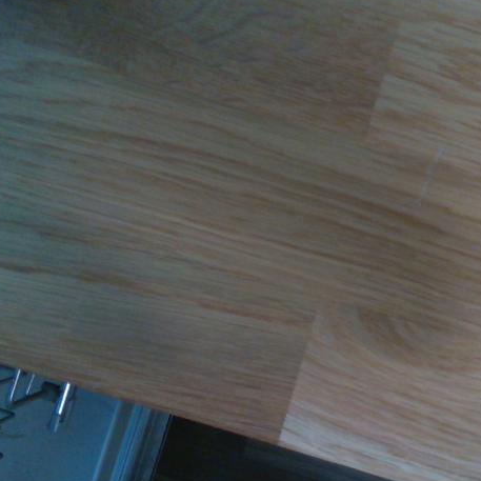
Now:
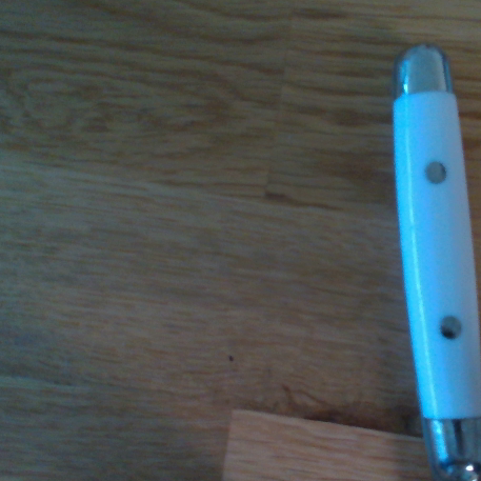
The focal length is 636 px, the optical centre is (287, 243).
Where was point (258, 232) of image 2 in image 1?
out of view
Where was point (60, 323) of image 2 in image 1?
out of view
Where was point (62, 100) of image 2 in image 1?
out of view
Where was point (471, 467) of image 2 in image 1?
out of view
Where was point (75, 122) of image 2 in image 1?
out of view
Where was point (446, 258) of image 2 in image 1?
out of view
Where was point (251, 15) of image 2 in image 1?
out of view
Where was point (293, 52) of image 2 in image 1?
out of view
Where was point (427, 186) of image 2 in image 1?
out of view
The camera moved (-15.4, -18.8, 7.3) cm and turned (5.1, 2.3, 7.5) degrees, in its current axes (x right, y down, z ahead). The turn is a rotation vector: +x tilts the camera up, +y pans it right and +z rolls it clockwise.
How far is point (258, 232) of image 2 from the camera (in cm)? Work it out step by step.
Same point in image 1: out of view, so can't triangulate
Depth by eye ≈ 15.5 cm
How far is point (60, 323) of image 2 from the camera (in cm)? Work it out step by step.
Same point in image 1: out of view, so can't triangulate
Depth by eye ≈ 15.2 cm
